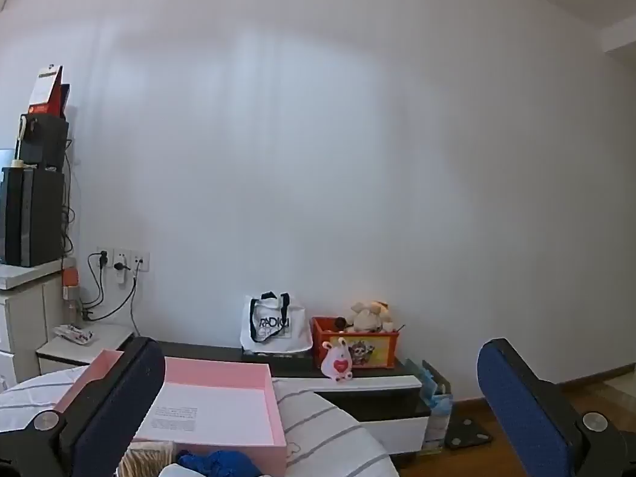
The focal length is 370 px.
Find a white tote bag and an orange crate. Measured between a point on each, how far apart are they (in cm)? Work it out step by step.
White tote bag: at (274, 321), depth: about 156.7 cm
Orange crate: at (371, 351), depth: about 157.9 cm
Gap in the image plane: about 44.6 cm
Depth gap = 157.9 - 156.7 = 1.2 cm
Distance = sqrt(gap in the image plane^2 + depth gap^2) = sqrt(44.6^2 + 1.2^2) = 44.6 cm
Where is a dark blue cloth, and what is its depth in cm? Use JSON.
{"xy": [224, 465], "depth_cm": 33.8}
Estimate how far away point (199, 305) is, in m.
1.657
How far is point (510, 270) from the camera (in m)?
1.918
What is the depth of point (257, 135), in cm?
164.8
